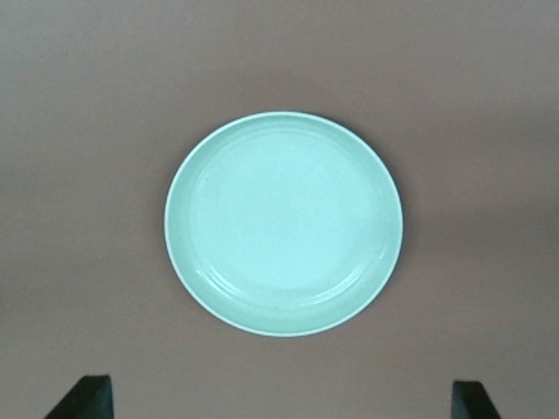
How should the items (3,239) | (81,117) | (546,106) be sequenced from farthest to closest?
(3,239) > (81,117) > (546,106)

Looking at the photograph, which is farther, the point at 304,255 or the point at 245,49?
the point at 304,255

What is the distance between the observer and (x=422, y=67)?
45.8 cm

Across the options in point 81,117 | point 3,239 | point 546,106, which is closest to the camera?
point 546,106

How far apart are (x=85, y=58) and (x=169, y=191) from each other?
12.8 centimetres

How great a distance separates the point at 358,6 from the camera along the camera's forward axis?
0.45 meters

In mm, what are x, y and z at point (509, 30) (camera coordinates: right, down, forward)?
(185, -144, 444)

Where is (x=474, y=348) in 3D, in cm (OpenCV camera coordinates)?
(18.3, 12.9, 53.1)

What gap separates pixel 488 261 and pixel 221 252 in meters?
0.24

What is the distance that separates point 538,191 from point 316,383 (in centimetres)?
27.1

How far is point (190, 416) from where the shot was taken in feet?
1.89

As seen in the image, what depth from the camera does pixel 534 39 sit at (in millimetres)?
444

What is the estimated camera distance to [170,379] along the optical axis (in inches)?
22.26

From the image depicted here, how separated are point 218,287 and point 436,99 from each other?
0.25 m

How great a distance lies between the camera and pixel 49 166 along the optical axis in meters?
0.51

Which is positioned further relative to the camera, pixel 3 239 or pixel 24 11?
pixel 3 239

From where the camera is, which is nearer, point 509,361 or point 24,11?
point 24,11

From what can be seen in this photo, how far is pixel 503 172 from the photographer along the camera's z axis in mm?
479

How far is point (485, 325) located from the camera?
0.52 meters

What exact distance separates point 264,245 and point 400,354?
0.17 meters

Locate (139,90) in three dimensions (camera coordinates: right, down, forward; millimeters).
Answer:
(-115, -99, 481)

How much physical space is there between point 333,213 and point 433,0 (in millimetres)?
193

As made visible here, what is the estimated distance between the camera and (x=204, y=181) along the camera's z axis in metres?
0.49
